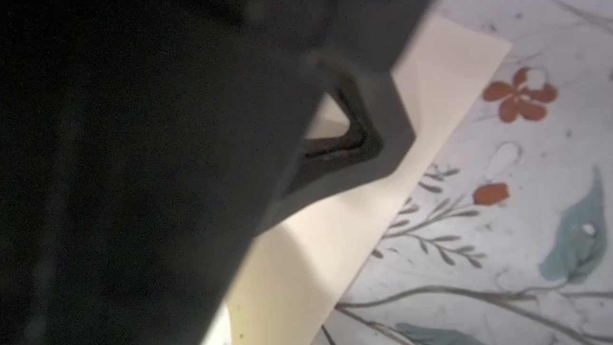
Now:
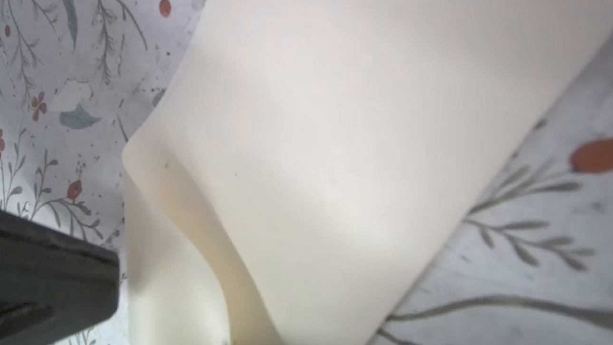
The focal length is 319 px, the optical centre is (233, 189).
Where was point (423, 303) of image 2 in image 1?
[382, 294]
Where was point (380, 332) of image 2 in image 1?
[352, 316]
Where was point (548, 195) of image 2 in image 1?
[460, 218]
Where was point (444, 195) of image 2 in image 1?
[397, 217]
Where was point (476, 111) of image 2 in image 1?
[417, 160]
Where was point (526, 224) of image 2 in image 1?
[447, 238]
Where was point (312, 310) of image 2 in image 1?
[302, 303]
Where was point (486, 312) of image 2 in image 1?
[423, 298]
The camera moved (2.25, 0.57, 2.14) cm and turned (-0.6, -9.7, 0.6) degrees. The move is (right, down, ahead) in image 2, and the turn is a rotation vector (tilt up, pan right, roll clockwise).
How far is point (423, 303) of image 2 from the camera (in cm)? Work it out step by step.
In image 1: (382, 294)
Lens distortion: small, but non-square pixels can throw off triangulation
Estimated depth ≈ 7.6 cm
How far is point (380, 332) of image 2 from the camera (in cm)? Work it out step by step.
In image 1: (352, 316)
Lens distortion: small, but non-square pixels can throw off triangulation
Estimated depth ≈ 8.0 cm
